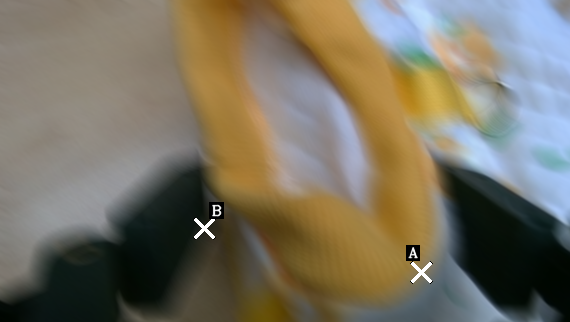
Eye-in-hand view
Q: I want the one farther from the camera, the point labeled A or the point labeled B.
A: the point labeled B
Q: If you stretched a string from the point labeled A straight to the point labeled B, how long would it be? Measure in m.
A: roughly 0.058 m
